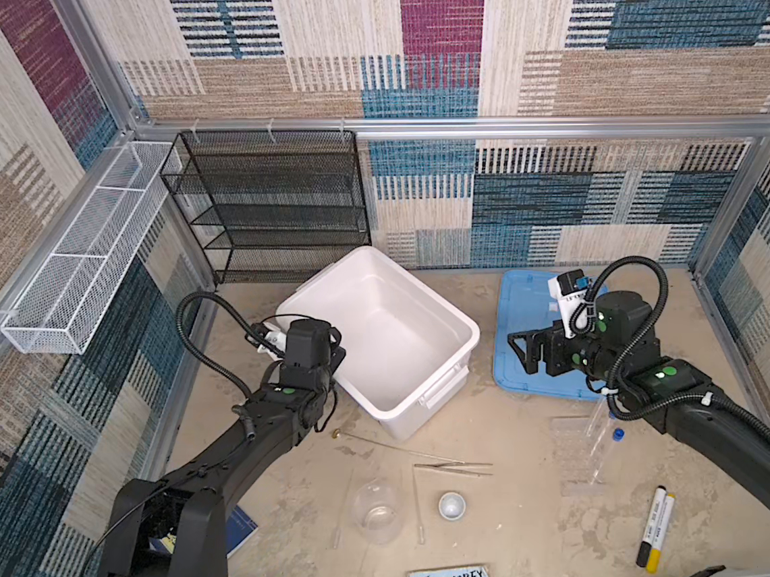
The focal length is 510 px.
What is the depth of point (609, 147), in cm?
104.8
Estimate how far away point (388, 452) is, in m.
0.94
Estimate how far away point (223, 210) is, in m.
1.12
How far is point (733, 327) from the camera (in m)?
1.16
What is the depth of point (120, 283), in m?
0.75
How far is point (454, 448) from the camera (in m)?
0.95
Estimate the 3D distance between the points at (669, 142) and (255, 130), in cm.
80.9
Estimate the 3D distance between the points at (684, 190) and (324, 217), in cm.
80.2
